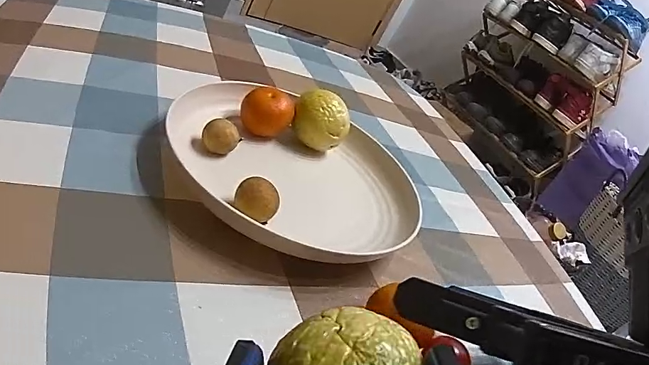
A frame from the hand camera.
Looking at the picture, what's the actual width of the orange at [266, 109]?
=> 43 millimeters
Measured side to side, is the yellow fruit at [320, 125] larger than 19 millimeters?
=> yes
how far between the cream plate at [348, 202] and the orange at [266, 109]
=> 97 millimeters
